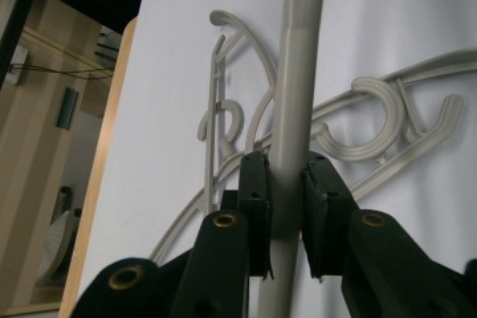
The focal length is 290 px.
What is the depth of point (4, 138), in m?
1.168
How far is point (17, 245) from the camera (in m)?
1.157
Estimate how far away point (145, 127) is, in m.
0.426
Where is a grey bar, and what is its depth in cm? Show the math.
Position in the image: (296, 80)
Edges: (269, 156), (306, 160)
Apparent size = √((306 - 269)² + (160 - 156)²) = 37 px
Real size ≈ 1.2 cm
Depth = focal length × real size / apparent size = 290 × 1.2 / 37 = 9.4 cm
